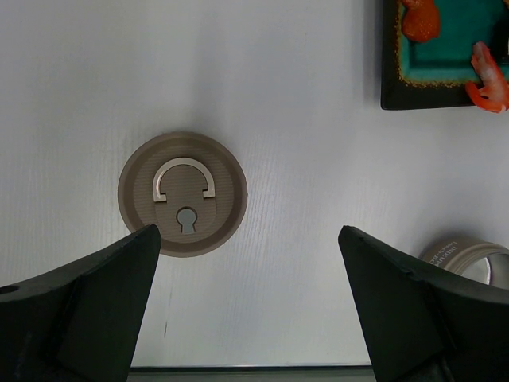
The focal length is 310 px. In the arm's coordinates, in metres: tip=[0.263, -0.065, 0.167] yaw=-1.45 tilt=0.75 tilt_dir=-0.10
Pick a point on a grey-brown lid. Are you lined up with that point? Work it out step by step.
Grey-brown lid: pixel (183, 185)
Where the gripper would land, going straight down: (222, 193)
Offset right in the image ≈ -0.035 m
Offset up in the image ≈ 0.008 m
Image right, in the arm's axes = (cos(yaw), sin(yaw)) = (cos(-1.45), sin(-1.45)) = (0.121, -0.993)
Image up, in the arm's axes = (-sin(yaw), cos(yaw)) = (0.993, 0.121)
Move = offset right × image right + offset up × image up = -0.035 × (0.121, -0.993) + 0.008 × (0.993, 0.121) = (0.004, 0.036) m
New position = tip + move = (0.263, -0.065) + (0.004, 0.036) = (0.267, -0.029) m
Distance to move = √(0.004² + 0.036²) = 0.036 m
Lined up (within 0.02 m)? 0.036 ≥ 0.02, so no
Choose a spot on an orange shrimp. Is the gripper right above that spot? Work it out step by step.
Orange shrimp: pixel (491, 97)
Where the gripper would land, going straight down: (222, 193)
Offset right in the image ≈ 0.265 m
Offset up in the image ≈ 0.096 m
Image right, in the arm's axes = (cos(yaw), sin(yaw)) = (cos(-1.45), sin(-1.45)) = (0.121, -0.993)
Image up, in the arm's axes = (-sin(yaw), cos(yaw)) = (0.993, 0.121)
Move = offset right × image right + offset up × image up = 0.265 × (0.121, -0.993) + 0.096 × (0.993, 0.121) = (0.127, -0.252) m
New position = tip + move = (0.263, -0.065) + (0.127, -0.252) = (0.390, -0.317) m
Distance to move = √(0.127² + (-0.252)²) = 0.282 m
Lined up (within 0.02 m)? 0.282 ≥ 0.02, so no
